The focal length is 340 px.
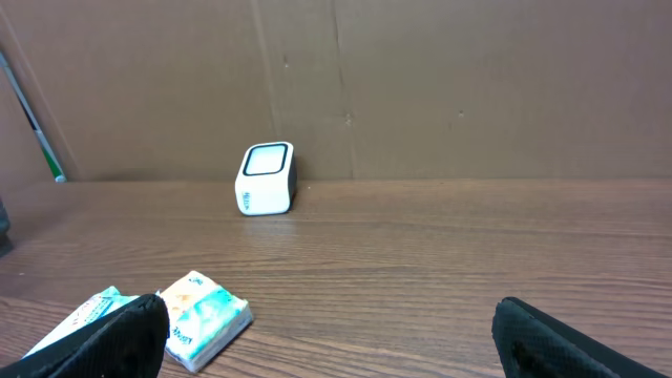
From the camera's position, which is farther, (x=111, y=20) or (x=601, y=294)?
(x=111, y=20)

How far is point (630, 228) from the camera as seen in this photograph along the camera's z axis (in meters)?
0.416

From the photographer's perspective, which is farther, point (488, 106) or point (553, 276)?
point (488, 106)

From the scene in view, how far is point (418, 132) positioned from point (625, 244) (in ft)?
1.055

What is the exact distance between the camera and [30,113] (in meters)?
0.858

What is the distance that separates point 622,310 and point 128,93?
891 mm

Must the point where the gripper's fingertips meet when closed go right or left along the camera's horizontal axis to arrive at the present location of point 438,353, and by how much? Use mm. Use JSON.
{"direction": "right", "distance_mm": 91}

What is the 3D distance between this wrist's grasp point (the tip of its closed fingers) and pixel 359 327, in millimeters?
257

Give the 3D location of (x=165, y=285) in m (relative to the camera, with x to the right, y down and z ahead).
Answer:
(-0.213, 0.124, 0.430)

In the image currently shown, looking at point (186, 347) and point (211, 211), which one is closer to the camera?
point (186, 347)

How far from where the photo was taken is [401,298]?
357 millimetres

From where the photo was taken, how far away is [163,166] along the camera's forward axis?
0.801 meters

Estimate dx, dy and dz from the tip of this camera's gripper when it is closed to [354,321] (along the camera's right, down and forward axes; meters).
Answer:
(0.021, 0.098, 0.242)

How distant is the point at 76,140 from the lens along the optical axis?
33.46 inches

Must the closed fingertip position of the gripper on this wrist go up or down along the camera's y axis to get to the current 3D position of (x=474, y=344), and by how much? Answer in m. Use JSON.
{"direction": "down", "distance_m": 0.102}

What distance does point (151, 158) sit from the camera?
2.628 ft

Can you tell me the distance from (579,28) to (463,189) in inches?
10.80

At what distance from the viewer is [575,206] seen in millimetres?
476

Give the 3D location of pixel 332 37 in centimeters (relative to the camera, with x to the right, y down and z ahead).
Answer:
(-0.1, -25.0, 56.5)

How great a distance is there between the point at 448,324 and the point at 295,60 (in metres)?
0.484

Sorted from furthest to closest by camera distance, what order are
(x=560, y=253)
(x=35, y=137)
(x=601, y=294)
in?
(x=35, y=137) → (x=560, y=253) → (x=601, y=294)

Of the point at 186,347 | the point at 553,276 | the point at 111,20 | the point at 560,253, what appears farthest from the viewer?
the point at 111,20

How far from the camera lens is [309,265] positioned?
16.97 inches

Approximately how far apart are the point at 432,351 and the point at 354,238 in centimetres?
20.1

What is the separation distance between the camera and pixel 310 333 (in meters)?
0.331

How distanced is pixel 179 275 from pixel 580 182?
61.6 centimetres

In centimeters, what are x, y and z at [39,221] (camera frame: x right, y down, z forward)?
(-58.8, 6.7, 67.5)
